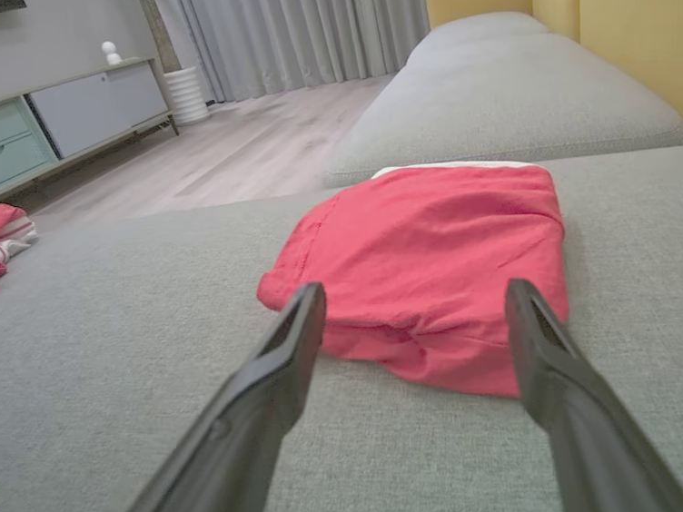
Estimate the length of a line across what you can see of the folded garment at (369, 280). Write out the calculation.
True size ≈ 16.6 cm
Edge pixels: (261, 280), (565, 280)
Size in the image = 565 - 261 = 304 px
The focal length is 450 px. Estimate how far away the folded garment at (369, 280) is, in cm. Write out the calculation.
Depth = focal length · true size / size in the image = 450 · 16.6 / 304 = 24.6 cm
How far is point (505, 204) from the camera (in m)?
0.27
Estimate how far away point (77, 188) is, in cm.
226.5
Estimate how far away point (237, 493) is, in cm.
6.3
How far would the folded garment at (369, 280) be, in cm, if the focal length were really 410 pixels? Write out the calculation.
Depth = focal length · true size / size in the image = 410 · 16.6 / 304 = 22.4 cm
